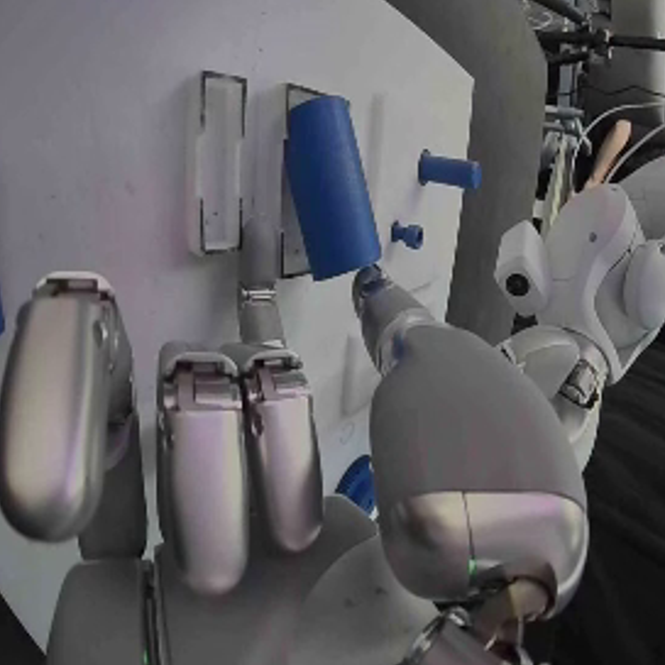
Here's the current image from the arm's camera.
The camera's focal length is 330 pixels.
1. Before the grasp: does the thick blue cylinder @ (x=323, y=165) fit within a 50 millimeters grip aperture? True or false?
true
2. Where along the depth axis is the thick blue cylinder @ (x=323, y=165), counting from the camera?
Maybe 124 millimeters.
